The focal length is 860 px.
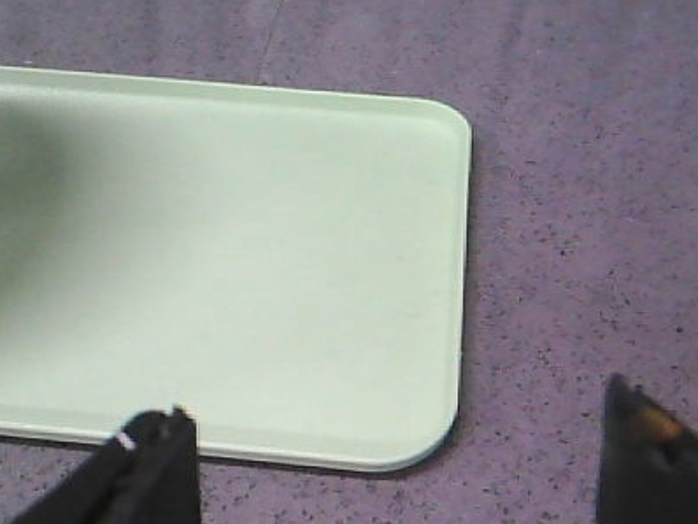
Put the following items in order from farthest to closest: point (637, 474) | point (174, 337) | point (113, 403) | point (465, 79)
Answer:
1. point (465, 79)
2. point (174, 337)
3. point (113, 403)
4. point (637, 474)

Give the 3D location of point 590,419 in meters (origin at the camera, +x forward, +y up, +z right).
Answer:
(0.364, -0.066, 0.102)

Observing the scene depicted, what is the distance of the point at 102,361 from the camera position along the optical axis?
0.39m

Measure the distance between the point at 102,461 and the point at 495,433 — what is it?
0.921 ft

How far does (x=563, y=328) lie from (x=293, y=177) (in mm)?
174

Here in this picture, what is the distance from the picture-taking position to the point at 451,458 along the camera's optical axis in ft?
1.15

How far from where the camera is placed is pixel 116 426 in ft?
1.18

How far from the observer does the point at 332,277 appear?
1.396ft

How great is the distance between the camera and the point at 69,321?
40.5 centimetres

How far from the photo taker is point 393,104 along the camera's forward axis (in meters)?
0.53

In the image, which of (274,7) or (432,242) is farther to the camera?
(274,7)

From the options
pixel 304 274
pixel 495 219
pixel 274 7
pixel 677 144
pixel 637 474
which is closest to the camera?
pixel 637 474

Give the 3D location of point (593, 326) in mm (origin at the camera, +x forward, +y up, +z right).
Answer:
(402, -30, 114)

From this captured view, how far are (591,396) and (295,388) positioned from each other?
0.13m

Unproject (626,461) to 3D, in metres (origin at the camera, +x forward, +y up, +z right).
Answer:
(0.103, -0.024, 0.033)

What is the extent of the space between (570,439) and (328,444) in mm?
100

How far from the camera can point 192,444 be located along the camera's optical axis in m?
0.12

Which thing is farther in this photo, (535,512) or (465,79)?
(465,79)

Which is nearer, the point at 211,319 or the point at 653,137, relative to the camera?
the point at 211,319

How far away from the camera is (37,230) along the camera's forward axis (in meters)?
0.45

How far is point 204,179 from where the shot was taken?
1.584ft

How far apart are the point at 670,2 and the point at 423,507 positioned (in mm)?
473
